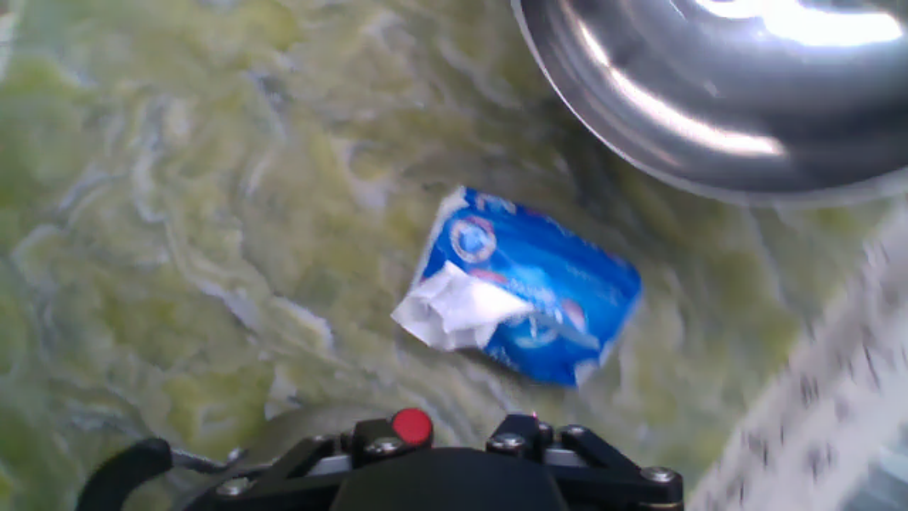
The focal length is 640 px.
**Please check if the blue-and-white tissue pack's width goes beyond 0.3 meters. Yes or no?**
no

**From where this photo was taken, how far away is the blue-and-white tissue pack? Tell me briefly.**
Roughly 0.428 meters.

